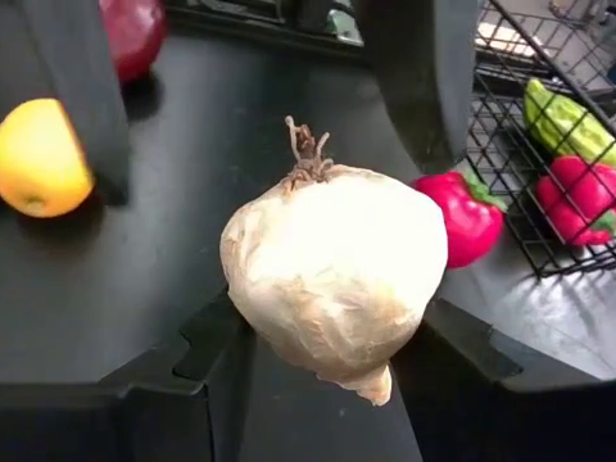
[INFO] nearer of the surface at [358, 181] and the surface at [467, 221]: the surface at [358, 181]
[INFO] the surface at [267, 320] → the surface at [12, 336] length: 8 inches
[INFO] excess range of the surface at [62, 279] relative to the surface at [89, 82]: 7 inches
[INFO] the surface at [267, 320] distance from viewpoint: 3 inches
[INFO] depth to the surface at [555, 293]: 14 inches
[INFO] the surface at [12, 336] range from camera: 8 inches
[INFO] the surface at [467, 221] to the surface at [358, 181] straight line: 8 inches
[INFO] Euclidean the surface at [62, 279]–the surface at [89, 82]: 8 inches
